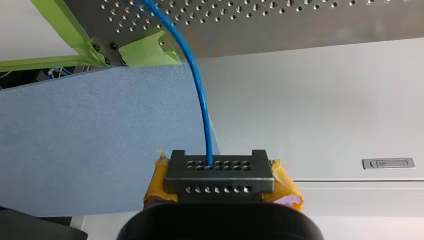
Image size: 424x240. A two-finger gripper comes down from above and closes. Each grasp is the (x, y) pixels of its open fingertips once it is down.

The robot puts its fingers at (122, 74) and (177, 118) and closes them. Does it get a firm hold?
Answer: No

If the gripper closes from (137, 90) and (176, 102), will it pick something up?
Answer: No

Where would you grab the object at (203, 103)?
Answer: [[170, 49], [223, 103]]

